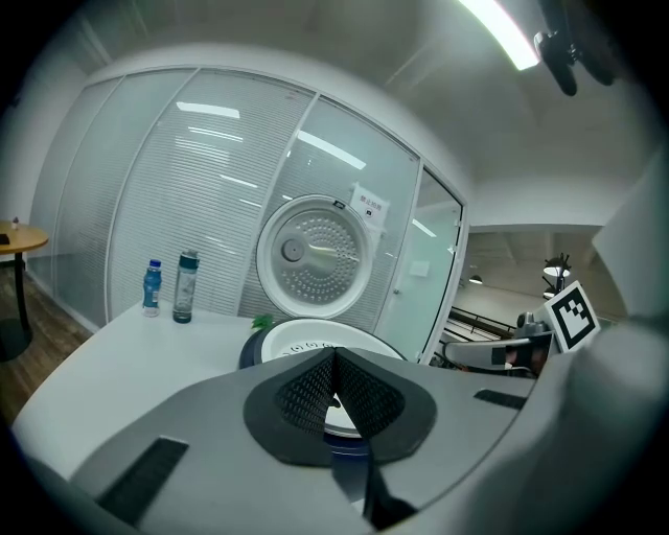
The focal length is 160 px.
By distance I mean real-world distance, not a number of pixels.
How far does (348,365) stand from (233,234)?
1.00m

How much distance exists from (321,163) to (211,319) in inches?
43.77

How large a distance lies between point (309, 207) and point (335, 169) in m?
0.92

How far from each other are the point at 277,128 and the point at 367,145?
2.297ft

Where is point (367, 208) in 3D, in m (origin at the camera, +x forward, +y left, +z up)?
(1.123, -0.254, 0.459)

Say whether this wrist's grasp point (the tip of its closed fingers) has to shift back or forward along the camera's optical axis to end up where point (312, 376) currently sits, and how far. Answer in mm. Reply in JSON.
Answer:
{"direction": "back", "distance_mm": 30}

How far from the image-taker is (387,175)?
116.3 cm

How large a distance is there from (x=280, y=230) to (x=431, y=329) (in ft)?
6.86

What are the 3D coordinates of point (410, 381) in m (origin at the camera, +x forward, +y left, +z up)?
(0.060, -0.035, -0.052)

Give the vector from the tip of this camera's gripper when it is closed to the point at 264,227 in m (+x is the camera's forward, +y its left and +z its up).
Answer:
(0.149, 0.127, 0.128)

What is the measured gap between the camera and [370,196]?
1.12 metres

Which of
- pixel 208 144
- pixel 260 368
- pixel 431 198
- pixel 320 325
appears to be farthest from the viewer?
pixel 431 198

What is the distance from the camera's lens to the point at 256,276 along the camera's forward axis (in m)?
0.92

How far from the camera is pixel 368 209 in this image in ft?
3.69

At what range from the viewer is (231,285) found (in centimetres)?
86.6

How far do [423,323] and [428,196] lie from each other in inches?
59.59

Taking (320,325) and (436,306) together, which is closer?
(320,325)

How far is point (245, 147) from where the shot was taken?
0.78 meters

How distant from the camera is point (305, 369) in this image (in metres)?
0.08

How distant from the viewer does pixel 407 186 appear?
4.094 ft

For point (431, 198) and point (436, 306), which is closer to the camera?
point (431, 198)

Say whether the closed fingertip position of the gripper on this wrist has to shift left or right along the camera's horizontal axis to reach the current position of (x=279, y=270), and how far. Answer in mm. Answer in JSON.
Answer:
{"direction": "left", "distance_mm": 111}

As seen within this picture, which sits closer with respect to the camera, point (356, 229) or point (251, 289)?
point (356, 229)

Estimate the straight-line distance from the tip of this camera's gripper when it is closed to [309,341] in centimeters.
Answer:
20.1

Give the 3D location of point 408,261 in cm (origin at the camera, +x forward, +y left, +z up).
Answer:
(182.4, -91.2, 9.7)

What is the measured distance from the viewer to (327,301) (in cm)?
35.5

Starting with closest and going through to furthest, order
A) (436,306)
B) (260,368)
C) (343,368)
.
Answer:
(260,368) < (343,368) < (436,306)
